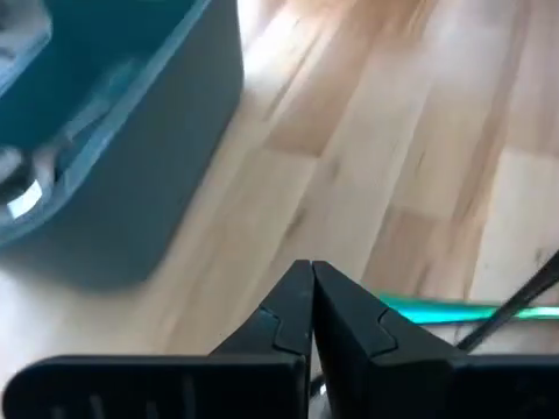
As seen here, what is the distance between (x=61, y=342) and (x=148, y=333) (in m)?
0.047

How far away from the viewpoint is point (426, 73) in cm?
23.5

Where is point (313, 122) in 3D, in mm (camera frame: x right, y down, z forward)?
(21, -53, 232)

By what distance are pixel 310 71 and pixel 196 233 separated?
138 millimetres

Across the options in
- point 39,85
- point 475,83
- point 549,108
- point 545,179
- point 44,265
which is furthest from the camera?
point 39,85

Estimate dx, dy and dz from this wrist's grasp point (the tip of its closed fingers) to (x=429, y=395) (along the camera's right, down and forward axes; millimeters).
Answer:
(7, 1, -68)

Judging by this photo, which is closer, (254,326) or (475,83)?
(254,326)

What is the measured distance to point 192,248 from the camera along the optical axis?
0.656ft

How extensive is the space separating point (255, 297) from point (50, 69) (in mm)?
211

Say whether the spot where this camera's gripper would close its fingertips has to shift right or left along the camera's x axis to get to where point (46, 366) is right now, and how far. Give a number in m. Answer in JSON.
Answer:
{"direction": "left", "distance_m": 0.031}

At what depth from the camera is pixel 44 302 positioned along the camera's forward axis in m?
0.201

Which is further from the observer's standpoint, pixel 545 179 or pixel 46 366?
pixel 545 179

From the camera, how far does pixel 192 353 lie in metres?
0.169

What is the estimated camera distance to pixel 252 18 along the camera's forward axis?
1.028 feet

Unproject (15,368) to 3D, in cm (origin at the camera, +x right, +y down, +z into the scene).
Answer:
(-13.0, 7.8, 18.3)

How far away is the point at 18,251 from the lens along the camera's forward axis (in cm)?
13.3

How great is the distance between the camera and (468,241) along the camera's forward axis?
170 mm

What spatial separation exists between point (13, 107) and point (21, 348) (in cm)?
14.6

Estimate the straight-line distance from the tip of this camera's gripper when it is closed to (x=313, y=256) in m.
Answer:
0.073

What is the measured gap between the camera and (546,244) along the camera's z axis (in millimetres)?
162

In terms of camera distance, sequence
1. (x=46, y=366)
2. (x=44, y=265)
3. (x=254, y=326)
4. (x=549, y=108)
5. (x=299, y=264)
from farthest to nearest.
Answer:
(x=549, y=108) > (x=44, y=265) > (x=299, y=264) > (x=254, y=326) > (x=46, y=366)

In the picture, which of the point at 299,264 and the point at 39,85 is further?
the point at 39,85

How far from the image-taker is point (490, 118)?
0.674ft

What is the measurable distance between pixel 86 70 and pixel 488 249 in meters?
0.284

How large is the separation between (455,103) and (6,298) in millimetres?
277

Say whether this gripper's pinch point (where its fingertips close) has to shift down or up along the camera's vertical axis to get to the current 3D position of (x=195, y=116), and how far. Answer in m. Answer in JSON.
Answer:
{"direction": "up", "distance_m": 0.069}

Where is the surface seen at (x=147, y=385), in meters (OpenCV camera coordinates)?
(-0.012, 0.016, 0.035)
